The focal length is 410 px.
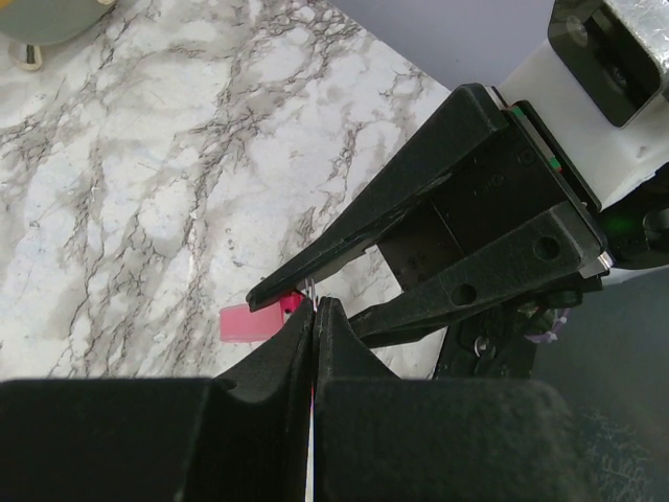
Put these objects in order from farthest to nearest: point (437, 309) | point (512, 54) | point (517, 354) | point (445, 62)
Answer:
point (445, 62)
point (512, 54)
point (517, 354)
point (437, 309)

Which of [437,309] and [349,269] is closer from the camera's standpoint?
[437,309]

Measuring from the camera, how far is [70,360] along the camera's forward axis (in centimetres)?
33.6

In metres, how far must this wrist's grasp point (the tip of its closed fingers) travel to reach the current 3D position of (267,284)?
0.03

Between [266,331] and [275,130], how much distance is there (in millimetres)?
344

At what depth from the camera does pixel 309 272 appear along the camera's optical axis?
0.549 ft

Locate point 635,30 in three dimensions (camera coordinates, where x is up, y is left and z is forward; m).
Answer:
(0.056, -0.074, 0.101)

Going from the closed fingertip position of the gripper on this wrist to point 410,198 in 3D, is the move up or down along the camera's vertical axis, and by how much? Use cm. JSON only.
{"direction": "up", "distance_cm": 4.1}

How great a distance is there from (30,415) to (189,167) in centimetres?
42.5

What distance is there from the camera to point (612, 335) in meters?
0.58

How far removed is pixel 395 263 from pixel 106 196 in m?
0.31

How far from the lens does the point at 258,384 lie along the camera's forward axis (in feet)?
0.24

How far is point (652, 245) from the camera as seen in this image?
231mm

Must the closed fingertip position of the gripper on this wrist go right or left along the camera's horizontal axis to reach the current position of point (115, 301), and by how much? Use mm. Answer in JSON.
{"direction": "left", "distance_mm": 191}

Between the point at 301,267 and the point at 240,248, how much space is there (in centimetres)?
26.7

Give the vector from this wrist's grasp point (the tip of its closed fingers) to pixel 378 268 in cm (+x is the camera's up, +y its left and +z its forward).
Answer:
(0.5, -5.4, 32.5)

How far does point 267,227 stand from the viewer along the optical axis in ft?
1.43

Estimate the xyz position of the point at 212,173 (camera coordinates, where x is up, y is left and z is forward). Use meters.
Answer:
(0.088, 0.132, 0.431)

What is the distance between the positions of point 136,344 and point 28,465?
36.9 centimetres

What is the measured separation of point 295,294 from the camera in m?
0.18

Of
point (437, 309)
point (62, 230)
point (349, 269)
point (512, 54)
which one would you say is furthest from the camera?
point (512, 54)

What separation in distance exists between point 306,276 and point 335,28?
1.659 feet

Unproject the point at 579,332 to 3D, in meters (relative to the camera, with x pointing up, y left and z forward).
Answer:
(-0.104, -0.333, 0.561)

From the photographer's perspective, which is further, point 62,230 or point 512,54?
point 512,54

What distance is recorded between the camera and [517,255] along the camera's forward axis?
137 millimetres

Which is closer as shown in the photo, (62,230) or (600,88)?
(600,88)

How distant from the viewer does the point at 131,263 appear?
375 millimetres
